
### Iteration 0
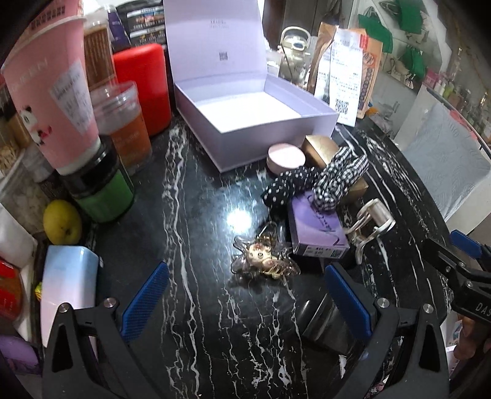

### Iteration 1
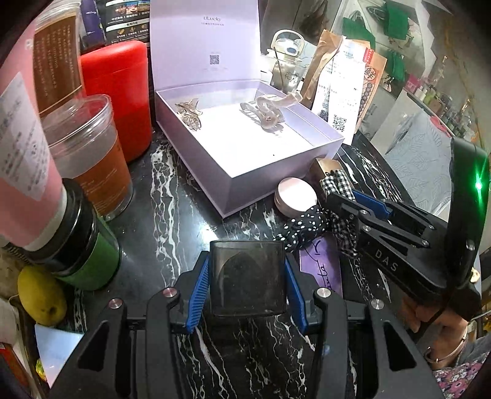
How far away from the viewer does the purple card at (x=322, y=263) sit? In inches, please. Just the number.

6.7

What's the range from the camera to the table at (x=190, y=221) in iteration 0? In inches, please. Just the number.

7.6

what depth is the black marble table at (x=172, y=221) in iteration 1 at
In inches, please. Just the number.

7.2

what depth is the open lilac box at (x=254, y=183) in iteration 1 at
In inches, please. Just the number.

7.3

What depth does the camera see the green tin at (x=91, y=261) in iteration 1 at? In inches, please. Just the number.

4.0

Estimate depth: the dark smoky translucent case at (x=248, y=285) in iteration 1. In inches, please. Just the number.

3.7

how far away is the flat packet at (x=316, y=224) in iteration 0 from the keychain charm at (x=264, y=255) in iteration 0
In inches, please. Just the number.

2.4

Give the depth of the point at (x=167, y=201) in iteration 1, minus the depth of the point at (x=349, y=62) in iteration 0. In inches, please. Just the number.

-3.3

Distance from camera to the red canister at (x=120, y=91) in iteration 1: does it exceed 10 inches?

No

